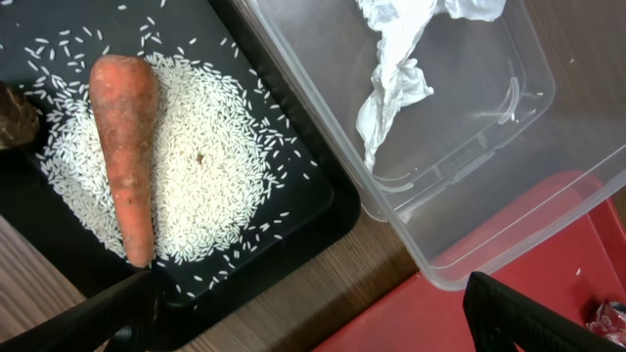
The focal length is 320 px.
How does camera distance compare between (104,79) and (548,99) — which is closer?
(104,79)

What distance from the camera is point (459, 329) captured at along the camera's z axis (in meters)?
0.303

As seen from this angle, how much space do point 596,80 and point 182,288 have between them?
393 mm

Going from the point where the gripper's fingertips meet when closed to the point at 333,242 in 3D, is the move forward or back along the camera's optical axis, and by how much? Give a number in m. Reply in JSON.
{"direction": "forward", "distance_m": 0.154}

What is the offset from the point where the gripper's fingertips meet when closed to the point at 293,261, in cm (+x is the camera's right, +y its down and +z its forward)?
(-1.4, 3.3, 15.3)

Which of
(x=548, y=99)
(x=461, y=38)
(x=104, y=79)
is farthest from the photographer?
(x=548, y=99)

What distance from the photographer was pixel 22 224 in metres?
0.207

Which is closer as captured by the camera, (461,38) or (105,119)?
(105,119)

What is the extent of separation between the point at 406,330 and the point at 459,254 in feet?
0.284

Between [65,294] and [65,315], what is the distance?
0.233 metres

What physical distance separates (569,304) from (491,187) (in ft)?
0.531

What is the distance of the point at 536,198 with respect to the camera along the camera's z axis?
287 millimetres

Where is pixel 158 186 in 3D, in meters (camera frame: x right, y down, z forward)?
(-0.112, 0.007, 0.229)

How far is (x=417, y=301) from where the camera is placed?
289 mm

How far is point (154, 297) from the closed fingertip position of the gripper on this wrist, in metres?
0.048

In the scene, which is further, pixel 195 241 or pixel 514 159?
pixel 514 159

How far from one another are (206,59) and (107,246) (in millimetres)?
158

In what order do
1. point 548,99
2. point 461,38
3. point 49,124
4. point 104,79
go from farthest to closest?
1. point 548,99
2. point 461,38
3. point 49,124
4. point 104,79

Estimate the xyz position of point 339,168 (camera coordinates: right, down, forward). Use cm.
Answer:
(2.0, -0.6, 24.6)

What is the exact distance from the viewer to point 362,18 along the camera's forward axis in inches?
9.17

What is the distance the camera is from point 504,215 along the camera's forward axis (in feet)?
0.937

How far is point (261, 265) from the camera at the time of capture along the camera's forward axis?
0.253m

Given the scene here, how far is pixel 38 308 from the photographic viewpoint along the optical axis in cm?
24.2

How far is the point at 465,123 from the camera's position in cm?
26.1

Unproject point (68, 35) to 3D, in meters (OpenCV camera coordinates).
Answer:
(-0.161, -0.093, 0.207)

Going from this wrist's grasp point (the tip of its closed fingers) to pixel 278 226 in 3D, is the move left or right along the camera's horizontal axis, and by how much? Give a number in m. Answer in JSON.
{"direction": "left", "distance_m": 0.027}

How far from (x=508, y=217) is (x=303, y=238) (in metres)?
0.188
